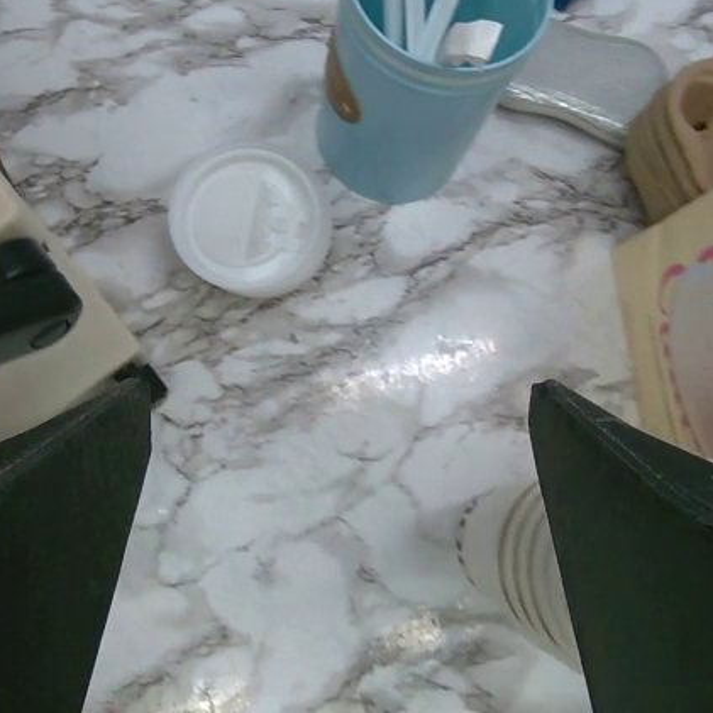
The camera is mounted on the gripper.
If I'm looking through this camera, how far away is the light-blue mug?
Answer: 35.7 cm
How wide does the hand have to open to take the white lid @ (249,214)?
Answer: 9.5 cm
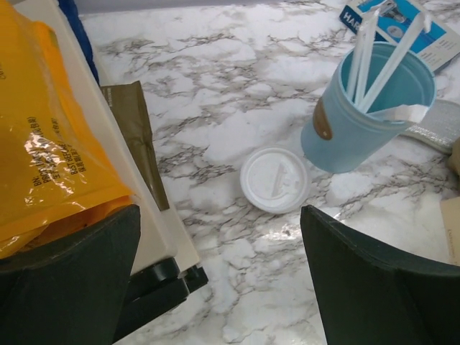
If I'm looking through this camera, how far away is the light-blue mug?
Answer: 33.8 cm
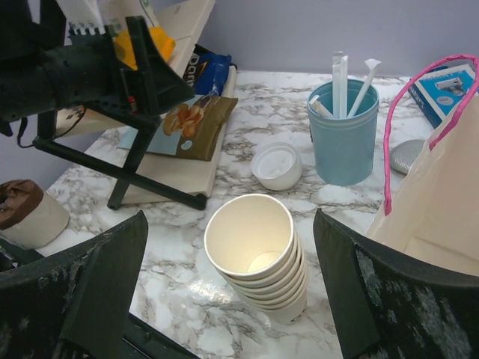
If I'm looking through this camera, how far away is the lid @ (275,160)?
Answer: 58.2 cm
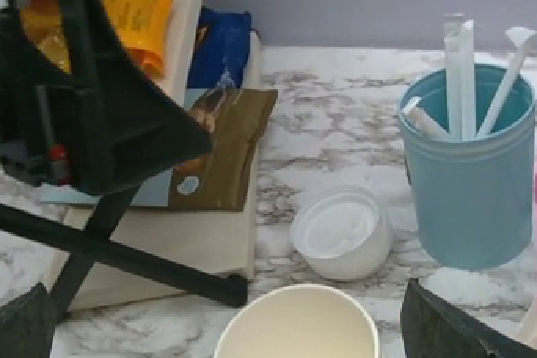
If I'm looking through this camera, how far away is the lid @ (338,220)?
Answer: 62.2 cm
